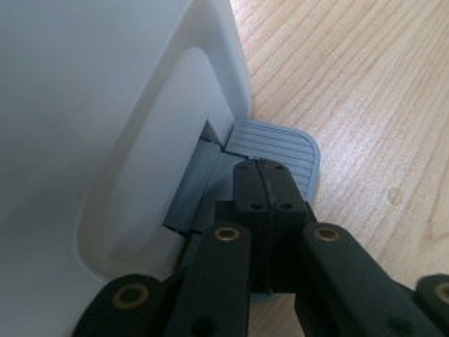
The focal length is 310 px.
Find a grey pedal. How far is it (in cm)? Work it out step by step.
Position in the image: (277, 152)
Opposite edges: (235, 125), (319, 174)
Apparent span = √((319 - 235)² + (174 - 125)²) = 97 px
Real span ≈ 3.9 cm
Distance from the camera = focal length × real span / apparent span = 310 × 3.9 / 97 = 12.5 cm
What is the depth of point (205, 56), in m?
0.09
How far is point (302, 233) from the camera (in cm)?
7.0
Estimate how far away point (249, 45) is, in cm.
15.9
